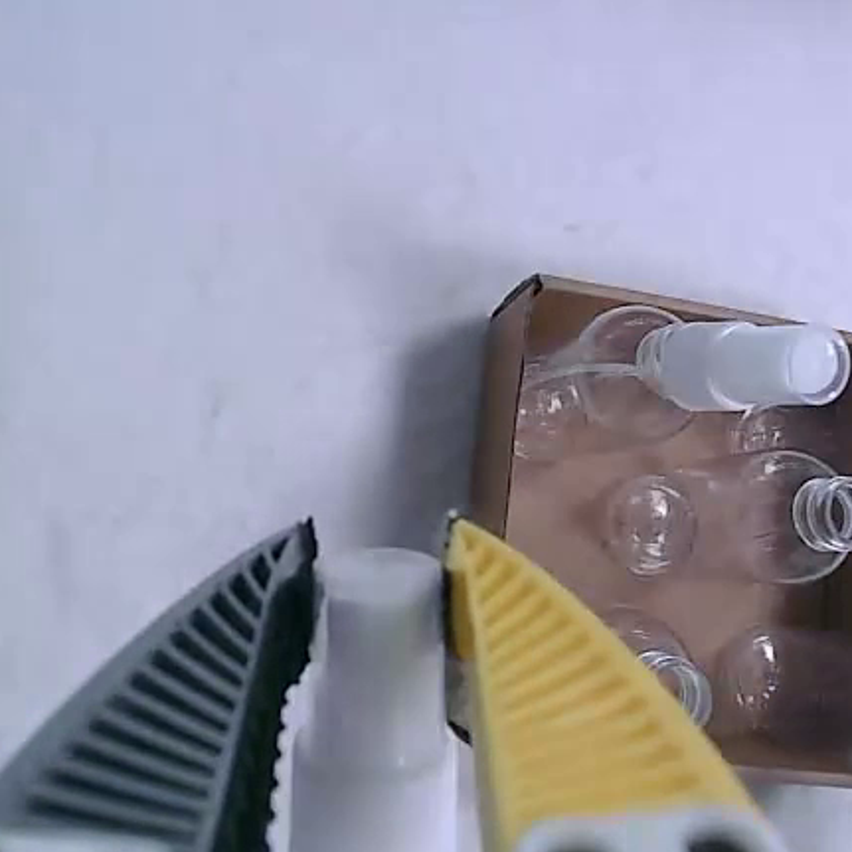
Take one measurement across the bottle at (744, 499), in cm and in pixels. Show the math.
Actual span ≈ 4.7 cm
Edges: (744, 455), (744, 576)
Apparent span = 576 - 455 = 121 px
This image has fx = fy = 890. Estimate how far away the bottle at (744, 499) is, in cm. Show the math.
Distance = focal length * actual span / apparent span = 890 * 4.7 / 121 = 34.6 cm
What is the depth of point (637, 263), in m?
0.37
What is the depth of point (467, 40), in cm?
36.9
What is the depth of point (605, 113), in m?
0.38
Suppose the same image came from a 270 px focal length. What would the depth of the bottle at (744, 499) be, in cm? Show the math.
Distance = focal length * actual span / apparent span = 270 * 4.7 / 121 = 10.5 cm
